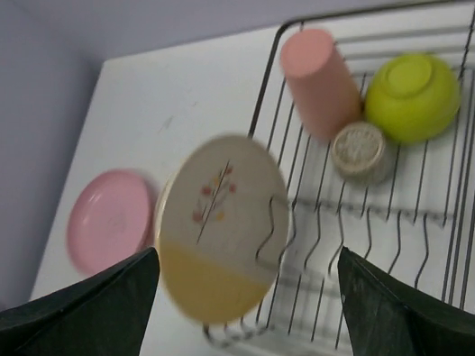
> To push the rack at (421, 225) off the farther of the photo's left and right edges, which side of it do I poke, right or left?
right
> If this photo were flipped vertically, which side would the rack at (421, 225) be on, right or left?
right
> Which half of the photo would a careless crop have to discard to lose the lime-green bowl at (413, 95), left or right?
right
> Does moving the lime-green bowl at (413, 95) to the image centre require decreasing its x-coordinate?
yes
